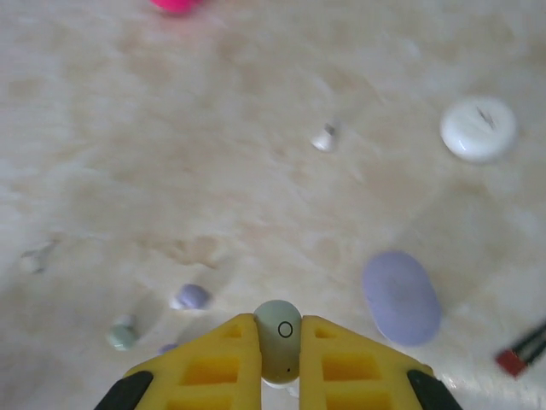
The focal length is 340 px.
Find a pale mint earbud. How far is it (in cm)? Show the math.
Pixel: (277, 336)
Edges: (275, 300), (286, 385)
Size in pixels = sqrt((286 - 275)**2 + (385 - 300)**2) = 86 px
Real size ~ 2.1 cm
Distance = focal length * real size / size in pixels = 340 * 2.1 / 86 = 8.3 cm
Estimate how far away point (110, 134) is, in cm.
34.7
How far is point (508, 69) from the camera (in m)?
0.27
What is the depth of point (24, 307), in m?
0.30
